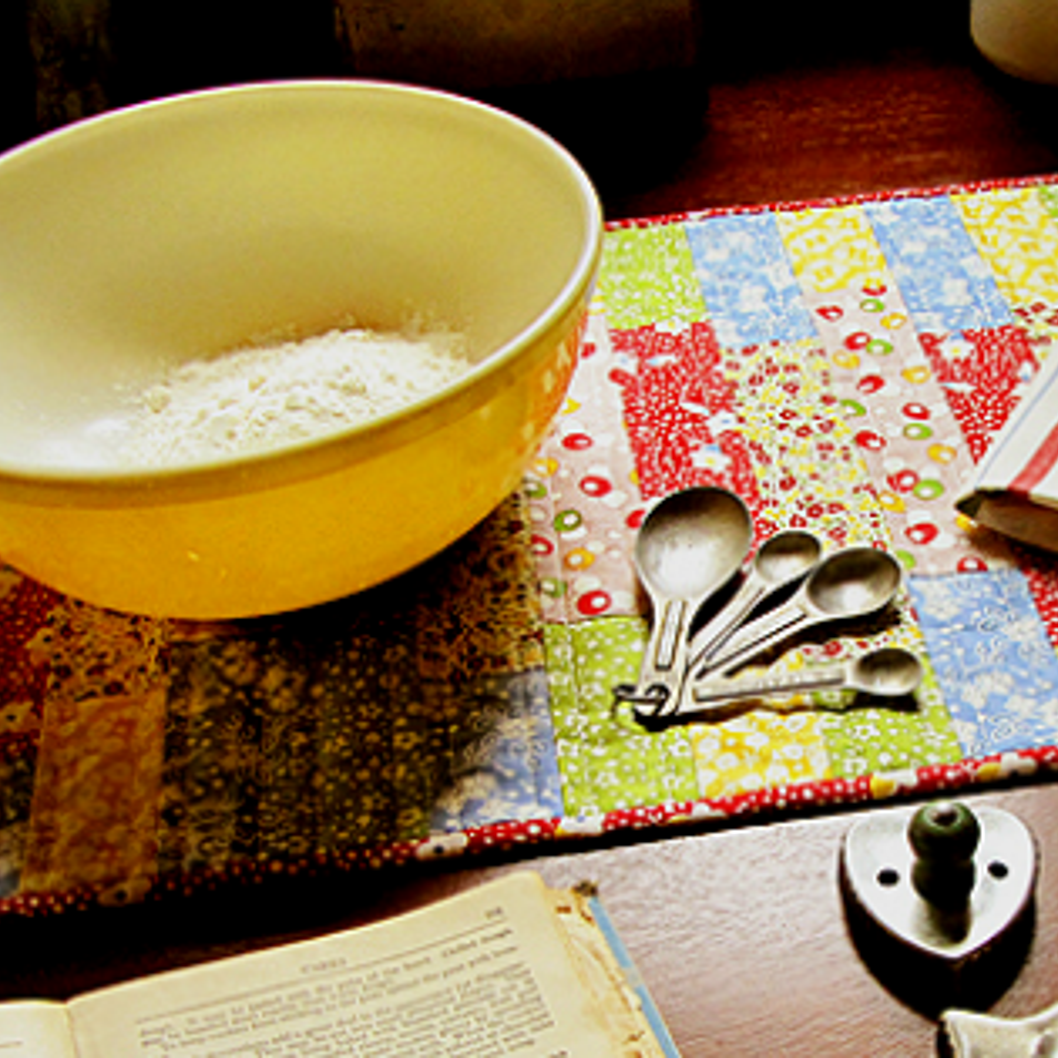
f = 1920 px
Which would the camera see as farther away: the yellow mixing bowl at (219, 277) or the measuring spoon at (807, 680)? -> yellow mixing bowl
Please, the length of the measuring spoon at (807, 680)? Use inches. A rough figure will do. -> 4
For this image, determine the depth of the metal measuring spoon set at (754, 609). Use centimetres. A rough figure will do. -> 65
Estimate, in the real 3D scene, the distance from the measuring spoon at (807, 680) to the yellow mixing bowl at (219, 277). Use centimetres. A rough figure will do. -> 28
